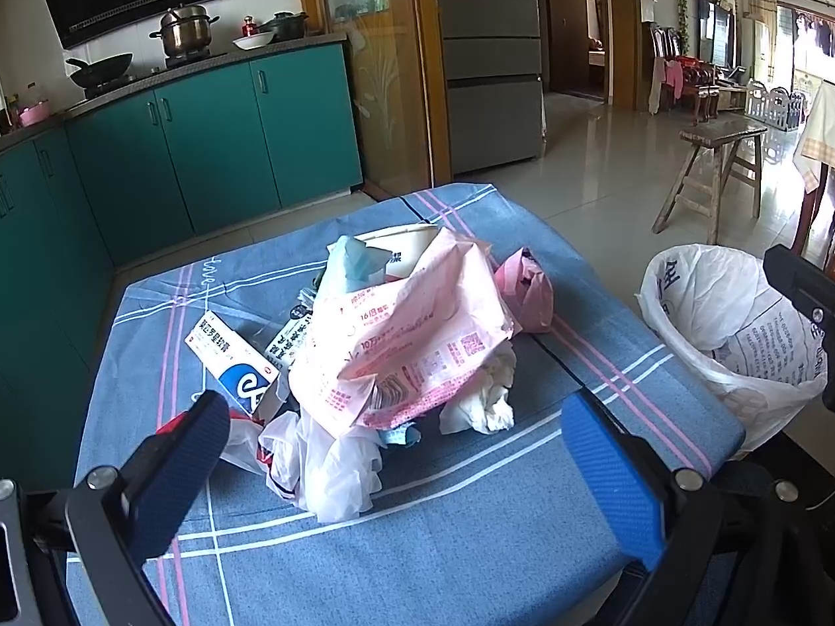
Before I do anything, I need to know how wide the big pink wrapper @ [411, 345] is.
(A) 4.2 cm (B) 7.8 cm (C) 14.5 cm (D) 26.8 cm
(B) 7.8 cm

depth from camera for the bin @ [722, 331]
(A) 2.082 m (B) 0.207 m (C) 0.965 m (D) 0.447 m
(D) 0.447 m

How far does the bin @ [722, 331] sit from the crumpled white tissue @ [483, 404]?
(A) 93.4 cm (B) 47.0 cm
(B) 47.0 cm

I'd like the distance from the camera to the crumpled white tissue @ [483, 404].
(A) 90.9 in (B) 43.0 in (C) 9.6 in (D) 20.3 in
(C) 9.6 in

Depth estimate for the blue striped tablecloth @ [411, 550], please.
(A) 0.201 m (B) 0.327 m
(A) 0.201 m

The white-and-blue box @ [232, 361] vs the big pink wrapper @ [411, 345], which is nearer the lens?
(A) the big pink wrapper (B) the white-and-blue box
(A) the big pink wrapper

